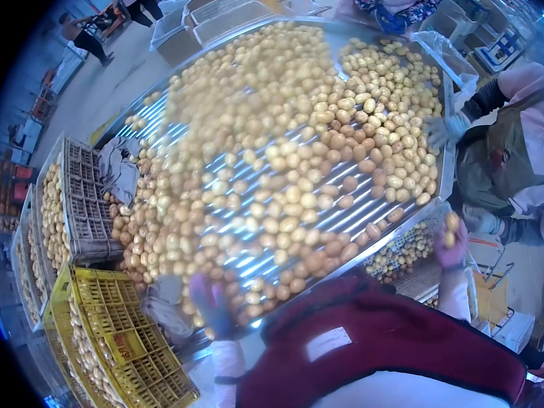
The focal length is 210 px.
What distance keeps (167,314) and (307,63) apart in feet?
2.925

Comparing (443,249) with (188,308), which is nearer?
(443,249)

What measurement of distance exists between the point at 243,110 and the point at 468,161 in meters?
0.756

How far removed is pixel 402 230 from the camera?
47.7cm

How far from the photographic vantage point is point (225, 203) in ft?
1.901

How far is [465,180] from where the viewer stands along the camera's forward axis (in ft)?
1.539

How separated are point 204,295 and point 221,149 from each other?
0.402 meters

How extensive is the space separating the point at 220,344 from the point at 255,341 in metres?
0.108

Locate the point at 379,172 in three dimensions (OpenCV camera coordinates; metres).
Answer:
(0.295, -0.090, 0.527)

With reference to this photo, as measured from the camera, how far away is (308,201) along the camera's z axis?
0.546 metres

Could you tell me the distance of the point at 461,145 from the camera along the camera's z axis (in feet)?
1.535

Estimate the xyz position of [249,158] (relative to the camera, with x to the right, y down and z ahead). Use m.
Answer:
(-0.066, -0.130, 0.592)

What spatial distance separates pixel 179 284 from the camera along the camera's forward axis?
1.813 ft

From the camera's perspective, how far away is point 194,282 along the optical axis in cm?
48.3

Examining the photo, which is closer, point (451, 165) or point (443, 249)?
point (443, 249)

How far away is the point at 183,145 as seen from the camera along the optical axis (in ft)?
1.901

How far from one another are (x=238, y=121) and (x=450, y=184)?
66.8cm

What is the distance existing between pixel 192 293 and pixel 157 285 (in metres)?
0.173

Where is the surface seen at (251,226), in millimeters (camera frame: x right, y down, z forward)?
(-57, 60, 570)

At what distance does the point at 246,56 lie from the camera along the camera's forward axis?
0.634 m
